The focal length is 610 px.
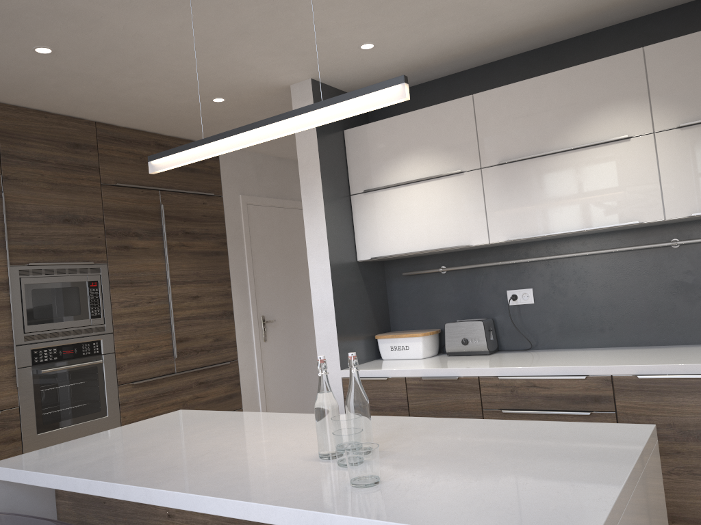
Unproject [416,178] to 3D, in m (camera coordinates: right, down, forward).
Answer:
(0.37, -0.47, 3.39)

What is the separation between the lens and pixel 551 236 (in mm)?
3092

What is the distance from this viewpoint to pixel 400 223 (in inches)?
136

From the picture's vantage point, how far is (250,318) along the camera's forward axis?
4.76 meters

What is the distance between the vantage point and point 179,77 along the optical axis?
127 inches

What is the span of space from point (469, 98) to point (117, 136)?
7.37ft

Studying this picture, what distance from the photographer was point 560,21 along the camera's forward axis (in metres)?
3.00

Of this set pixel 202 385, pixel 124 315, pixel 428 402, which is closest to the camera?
pixel 428 402

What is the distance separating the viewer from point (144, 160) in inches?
160

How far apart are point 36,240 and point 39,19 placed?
1365mm

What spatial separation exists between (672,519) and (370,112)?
275 centimetres

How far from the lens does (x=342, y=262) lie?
11.4ft

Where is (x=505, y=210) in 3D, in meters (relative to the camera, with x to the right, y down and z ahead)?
(0.80, -0.27, 3.12)

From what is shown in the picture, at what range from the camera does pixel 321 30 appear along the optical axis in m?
2.82

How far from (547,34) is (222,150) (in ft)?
6.82

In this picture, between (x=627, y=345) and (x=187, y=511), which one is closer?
(x=187, y=511)

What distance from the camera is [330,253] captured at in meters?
3.40

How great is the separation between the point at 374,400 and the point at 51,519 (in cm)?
170

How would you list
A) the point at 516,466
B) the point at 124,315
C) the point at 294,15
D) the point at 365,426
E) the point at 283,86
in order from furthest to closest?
the point at 124,315
the point at 283,86
the point at 294,15
the point at 365,426
the point at 516,466

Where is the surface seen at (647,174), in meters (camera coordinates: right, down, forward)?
(1.35, -0.40, 2.75)

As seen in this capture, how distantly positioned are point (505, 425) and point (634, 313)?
1.68 m

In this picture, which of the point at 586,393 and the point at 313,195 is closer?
the point at 586,393
